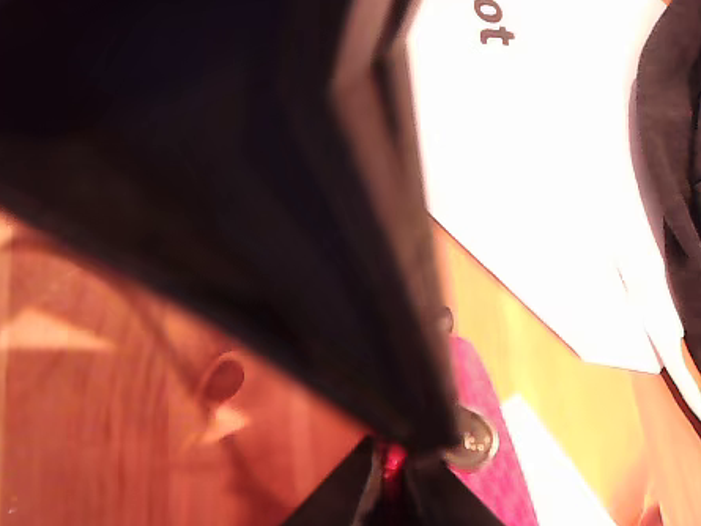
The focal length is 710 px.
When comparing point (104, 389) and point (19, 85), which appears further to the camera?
point (104, 389)

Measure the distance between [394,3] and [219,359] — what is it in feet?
0.556

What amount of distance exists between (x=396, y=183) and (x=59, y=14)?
0.144ft

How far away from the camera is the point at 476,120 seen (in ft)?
1.043

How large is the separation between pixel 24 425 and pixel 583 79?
0.285 metres

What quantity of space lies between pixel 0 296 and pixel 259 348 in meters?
0.166

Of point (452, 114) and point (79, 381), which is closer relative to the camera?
point (79, 381)

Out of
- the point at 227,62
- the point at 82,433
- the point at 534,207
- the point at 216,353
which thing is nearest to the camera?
the point at 227,62

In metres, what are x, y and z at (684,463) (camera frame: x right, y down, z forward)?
(0.137, 0.082, 0.283)

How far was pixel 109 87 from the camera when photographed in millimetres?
78

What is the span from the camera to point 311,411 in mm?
245

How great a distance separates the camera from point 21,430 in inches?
8.49

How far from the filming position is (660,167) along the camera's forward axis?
0.327m

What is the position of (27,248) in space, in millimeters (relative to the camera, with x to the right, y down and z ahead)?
(-104, -5, 237)

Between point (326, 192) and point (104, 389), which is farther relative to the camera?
point (104, 389)

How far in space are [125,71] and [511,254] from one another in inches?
9.37

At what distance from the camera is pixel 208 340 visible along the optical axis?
0.244 meters

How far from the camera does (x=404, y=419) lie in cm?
9.8

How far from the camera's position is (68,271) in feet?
0.782

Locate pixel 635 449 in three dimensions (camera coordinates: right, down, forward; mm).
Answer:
(115, 75, 279)

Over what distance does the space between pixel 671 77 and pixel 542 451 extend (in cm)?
19.7

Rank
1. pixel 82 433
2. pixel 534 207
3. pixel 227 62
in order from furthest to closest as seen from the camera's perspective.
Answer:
pixel 534 207 → pixel 82 433 → pixel 227 62

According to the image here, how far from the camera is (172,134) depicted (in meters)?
0.080
